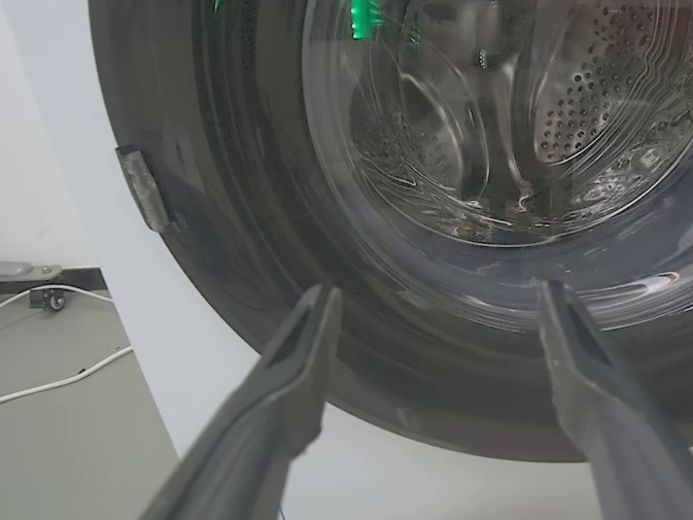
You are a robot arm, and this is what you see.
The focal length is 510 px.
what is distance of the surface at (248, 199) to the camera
About 31.7 centimetres.
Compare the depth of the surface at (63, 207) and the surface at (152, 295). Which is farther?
The surface at (63, 207).
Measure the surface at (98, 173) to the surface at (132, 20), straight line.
About 10.5 centimetres.
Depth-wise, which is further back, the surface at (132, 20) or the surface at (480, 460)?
The surface at (480, 460).
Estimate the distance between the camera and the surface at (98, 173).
About 33.6 centimetres.
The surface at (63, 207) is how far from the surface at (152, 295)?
About 79.0 centimetres.
